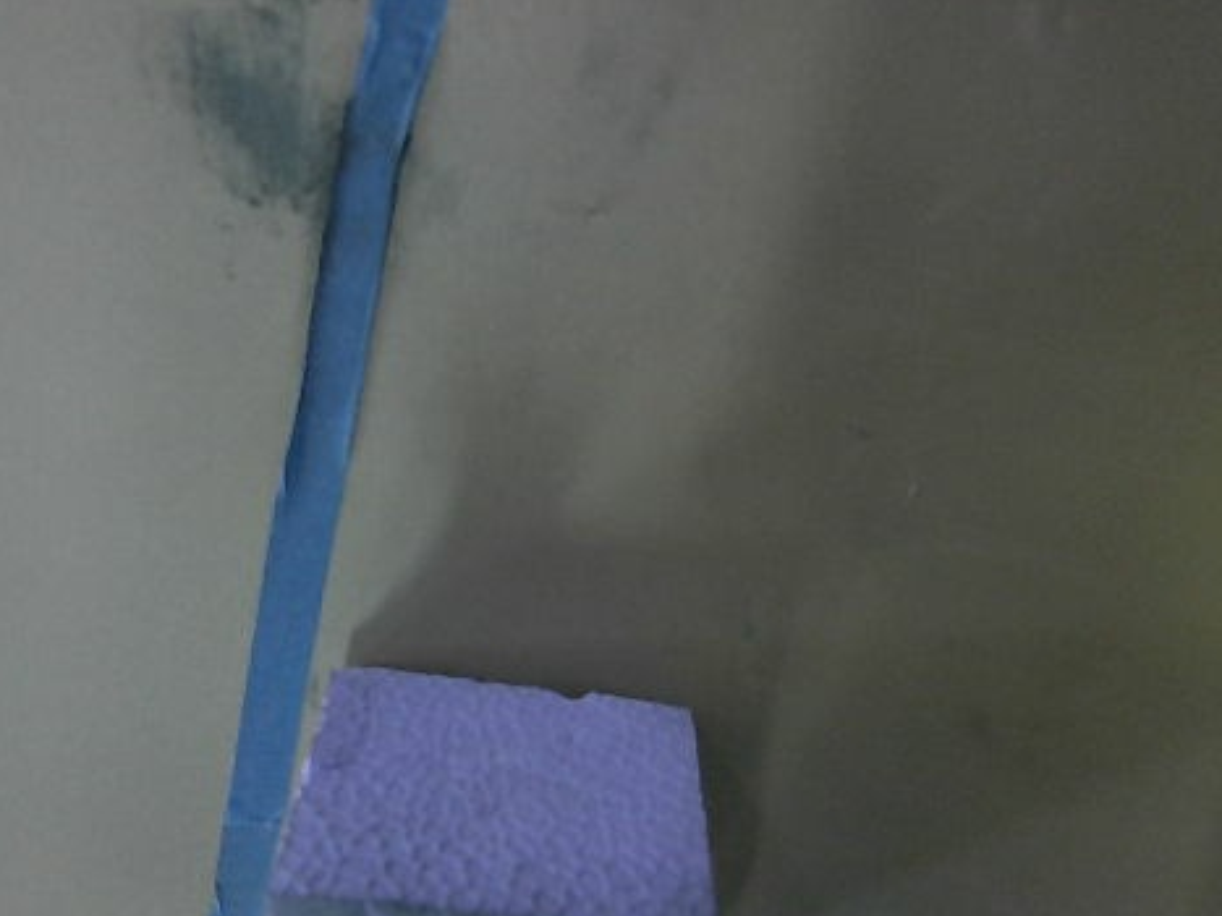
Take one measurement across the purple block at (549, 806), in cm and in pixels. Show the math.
Real size ≈ 5.7 cm
Opposite edges: (305, 778), (705, 825)
Size in the image = √((705 − 305)² + (825 − 778)²) = 403 px
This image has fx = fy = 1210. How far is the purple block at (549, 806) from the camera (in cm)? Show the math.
Depth = focal length × real size ÷ size in the image = 1210 × 5.7 ÷ 403 = 17.1 cm
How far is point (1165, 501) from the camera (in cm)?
18.3
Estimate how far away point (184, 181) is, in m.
0.173
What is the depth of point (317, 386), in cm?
18.4
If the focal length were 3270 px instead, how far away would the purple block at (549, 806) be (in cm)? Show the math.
Depth = focal length × real size ÷ size in the image = 3270 × 5.7 ÷ 403 = 46.3 cm
